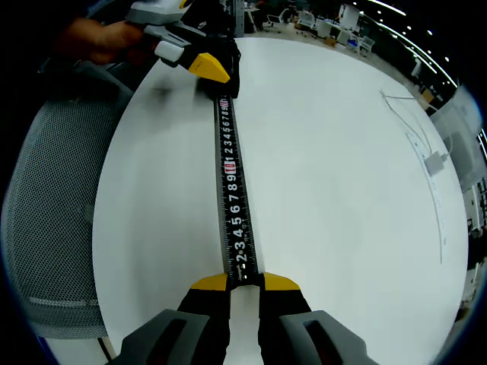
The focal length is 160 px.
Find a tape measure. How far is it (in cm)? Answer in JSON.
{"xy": [236, 224], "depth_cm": 11.8}
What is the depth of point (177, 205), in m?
0.141
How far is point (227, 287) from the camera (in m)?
0.083
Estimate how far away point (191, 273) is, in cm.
12.2
